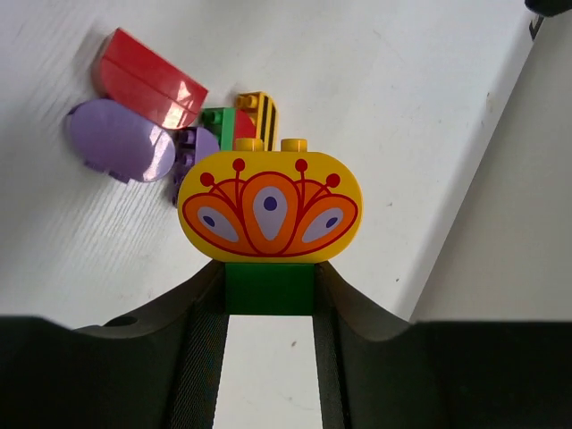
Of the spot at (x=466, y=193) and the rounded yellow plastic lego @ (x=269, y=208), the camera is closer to the rounded yellow plastic lego @ (x=269, y=208).
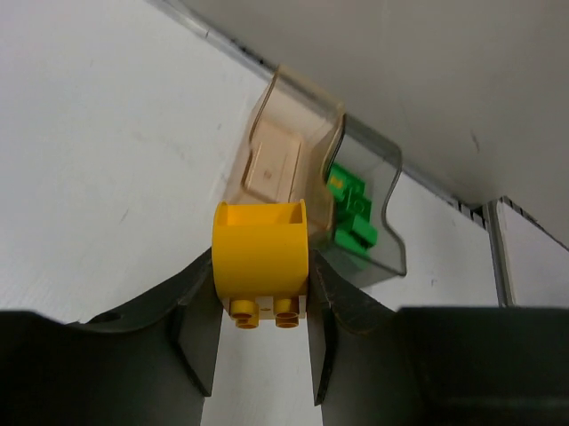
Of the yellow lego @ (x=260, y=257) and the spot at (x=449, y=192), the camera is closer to the yellow lego @ (x=260, y=257).
